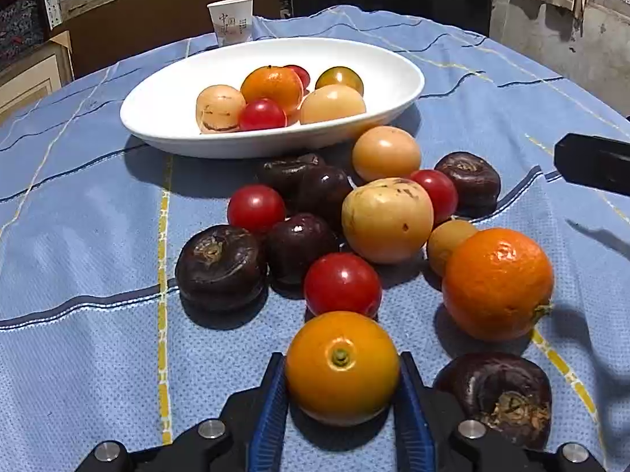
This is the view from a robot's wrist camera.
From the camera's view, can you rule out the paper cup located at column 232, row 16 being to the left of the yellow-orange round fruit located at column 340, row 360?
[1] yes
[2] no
2
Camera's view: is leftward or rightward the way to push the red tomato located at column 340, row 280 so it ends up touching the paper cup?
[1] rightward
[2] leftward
2
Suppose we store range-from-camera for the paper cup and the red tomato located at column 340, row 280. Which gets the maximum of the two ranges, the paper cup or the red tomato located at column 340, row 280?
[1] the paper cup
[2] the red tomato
1
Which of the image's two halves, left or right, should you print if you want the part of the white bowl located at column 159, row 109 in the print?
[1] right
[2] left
2
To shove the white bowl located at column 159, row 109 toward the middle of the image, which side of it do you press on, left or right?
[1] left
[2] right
1
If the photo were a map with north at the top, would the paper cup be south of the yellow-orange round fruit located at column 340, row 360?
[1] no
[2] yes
1
